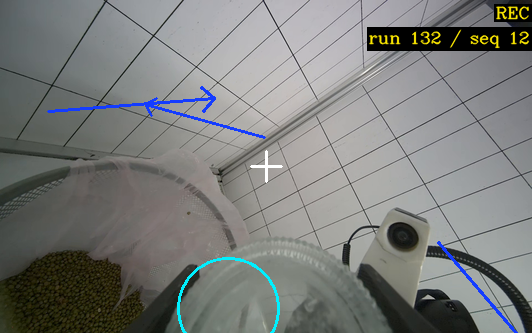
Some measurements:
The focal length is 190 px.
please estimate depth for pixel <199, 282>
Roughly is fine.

approximately 65 mm

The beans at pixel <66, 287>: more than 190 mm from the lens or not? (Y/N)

Y

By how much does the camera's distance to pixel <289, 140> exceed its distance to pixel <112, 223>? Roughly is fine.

approximately 446 mm

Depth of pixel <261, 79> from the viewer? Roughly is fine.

approximately 445 mm

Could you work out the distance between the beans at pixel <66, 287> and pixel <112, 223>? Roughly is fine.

approximately 130 mm

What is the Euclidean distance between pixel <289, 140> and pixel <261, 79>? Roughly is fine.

approximately 265 mm

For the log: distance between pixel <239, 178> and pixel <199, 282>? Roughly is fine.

approximately 697 mm

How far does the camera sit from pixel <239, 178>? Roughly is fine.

approximately 752 mm

